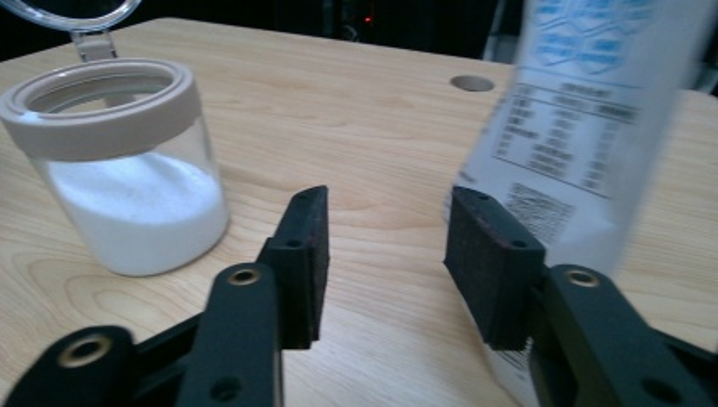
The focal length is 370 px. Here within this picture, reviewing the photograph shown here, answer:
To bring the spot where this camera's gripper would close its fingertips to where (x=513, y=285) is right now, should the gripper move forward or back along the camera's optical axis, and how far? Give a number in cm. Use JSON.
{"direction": "back", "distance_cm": 3.5}

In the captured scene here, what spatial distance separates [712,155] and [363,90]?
1.020ft

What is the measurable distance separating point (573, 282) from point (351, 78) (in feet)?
1.271

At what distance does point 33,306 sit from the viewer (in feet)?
0.597

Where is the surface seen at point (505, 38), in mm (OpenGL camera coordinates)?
(591, 665, -1459)

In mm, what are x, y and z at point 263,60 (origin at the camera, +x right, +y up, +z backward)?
(-120, 183, -465)

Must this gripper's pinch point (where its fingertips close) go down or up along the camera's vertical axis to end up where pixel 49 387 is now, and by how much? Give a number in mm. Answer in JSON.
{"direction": "down", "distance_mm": 17}

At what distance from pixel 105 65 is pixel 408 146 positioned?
21.0 cm

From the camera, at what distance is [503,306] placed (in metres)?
0.079

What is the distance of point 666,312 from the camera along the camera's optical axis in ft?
0.601

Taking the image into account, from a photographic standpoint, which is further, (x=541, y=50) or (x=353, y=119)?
(x=353, y=119)

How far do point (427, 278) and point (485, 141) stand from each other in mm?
88

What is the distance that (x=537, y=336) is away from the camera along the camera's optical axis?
0.074 metres

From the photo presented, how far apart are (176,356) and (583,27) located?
0.137 meters

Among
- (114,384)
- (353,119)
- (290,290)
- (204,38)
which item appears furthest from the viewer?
(204,38)

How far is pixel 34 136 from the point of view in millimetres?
141

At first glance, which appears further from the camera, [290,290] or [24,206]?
[24,206]

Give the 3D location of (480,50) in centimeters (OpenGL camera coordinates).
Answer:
(53.0, 66.8, -158.2)

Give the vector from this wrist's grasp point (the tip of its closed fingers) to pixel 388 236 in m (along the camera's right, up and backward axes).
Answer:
(0.010, -0.011, -0.111)

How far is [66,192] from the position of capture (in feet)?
0.529

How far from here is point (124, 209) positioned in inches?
6.59

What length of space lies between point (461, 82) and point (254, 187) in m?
0.275

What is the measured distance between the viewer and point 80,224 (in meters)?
0.176

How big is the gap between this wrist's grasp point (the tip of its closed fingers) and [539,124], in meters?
0.063

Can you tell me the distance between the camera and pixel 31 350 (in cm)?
16.4

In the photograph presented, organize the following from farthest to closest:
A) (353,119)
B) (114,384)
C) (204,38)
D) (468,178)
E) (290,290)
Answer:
1. (204,38)
2. (353,119)
3. (468,178)
4. (290,290)
5. (114,384)

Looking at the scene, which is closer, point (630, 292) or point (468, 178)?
point (468, 178)
